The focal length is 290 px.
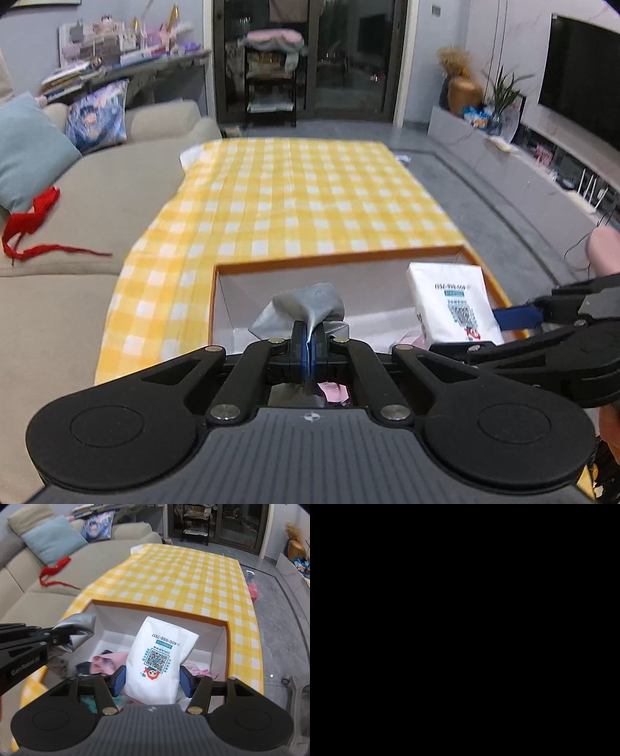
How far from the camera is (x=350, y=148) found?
2.687ft

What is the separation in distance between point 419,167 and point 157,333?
71.98 inches

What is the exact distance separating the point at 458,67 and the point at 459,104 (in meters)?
0.347

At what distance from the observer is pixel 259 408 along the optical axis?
0.062 m

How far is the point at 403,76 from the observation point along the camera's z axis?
212.5 cm

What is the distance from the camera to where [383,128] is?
7.661 feet

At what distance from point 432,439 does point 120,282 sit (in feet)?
1.491

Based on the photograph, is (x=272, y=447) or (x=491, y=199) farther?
(x=491, y=199)

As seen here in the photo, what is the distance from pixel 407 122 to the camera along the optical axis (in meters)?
2.422

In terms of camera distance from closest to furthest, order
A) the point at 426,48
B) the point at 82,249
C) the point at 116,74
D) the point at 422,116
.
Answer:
the point at 82,249, the point at 116,74, the point at 426,48, the point at 422,116

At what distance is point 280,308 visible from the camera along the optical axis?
14.6cm

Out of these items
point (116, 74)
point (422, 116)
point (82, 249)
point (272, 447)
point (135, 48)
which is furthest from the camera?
point (422, 116)

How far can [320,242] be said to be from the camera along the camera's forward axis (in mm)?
479

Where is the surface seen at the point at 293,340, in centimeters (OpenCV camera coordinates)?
(-0.7, 3.3, 11.5)

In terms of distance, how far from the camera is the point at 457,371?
0.077m

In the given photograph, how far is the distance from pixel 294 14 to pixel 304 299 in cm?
259.2

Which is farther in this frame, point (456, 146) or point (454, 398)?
point (456, 146)

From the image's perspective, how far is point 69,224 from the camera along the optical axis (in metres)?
0.487

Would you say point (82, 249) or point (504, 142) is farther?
point (504, 142)

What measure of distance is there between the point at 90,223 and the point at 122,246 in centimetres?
14.7

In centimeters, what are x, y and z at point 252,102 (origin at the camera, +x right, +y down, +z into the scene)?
(-51.8, -135.8, 222.3)

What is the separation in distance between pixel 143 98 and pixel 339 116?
171.0 cm

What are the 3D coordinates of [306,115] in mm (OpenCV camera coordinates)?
(-45, -1286, 2361)
